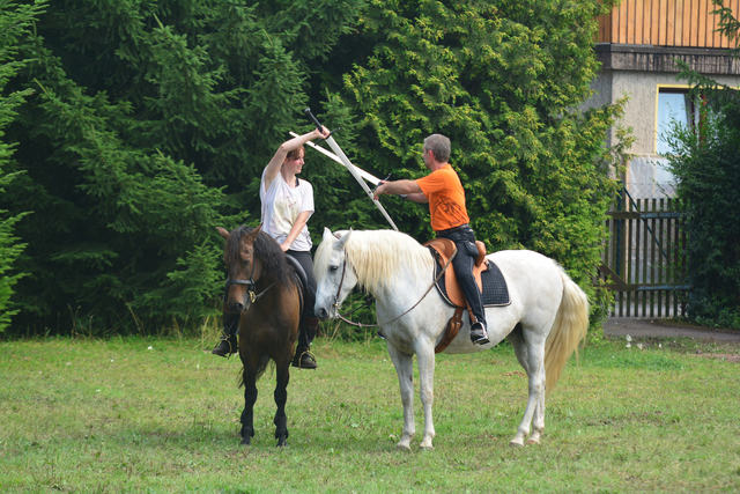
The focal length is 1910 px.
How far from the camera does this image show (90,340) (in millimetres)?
29500

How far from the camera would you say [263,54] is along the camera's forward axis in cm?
3062

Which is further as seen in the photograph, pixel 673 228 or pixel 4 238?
pixel 673 228

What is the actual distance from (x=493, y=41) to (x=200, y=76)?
18.1ft

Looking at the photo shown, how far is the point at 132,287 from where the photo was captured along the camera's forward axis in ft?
97.0

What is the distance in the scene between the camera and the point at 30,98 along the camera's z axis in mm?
29234

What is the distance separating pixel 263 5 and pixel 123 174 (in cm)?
555

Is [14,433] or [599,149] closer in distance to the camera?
[14,433]

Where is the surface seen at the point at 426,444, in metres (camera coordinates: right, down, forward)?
(0.47, 1.66, 16.02)

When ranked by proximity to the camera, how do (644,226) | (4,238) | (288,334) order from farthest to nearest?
1. (644,226)
2. (4,238)
3. (288,334)

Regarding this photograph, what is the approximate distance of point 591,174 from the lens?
32.8 meters

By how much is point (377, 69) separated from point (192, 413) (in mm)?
12791

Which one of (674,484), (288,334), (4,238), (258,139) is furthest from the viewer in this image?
(258,139)

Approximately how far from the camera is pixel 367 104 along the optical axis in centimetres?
3114

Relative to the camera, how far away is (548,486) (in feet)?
43.7

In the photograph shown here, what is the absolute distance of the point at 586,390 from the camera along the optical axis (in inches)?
902

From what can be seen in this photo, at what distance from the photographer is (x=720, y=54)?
4387 centimetres

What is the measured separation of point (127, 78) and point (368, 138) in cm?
413

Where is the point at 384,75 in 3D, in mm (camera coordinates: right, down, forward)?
(237, -2802, 31203)

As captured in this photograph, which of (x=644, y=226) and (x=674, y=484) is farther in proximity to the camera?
(x=644, y=226)

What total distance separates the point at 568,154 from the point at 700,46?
14078 mm

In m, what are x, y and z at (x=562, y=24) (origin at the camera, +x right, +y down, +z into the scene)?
(3.29, -3.80, 32.59)

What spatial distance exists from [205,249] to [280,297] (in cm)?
1164
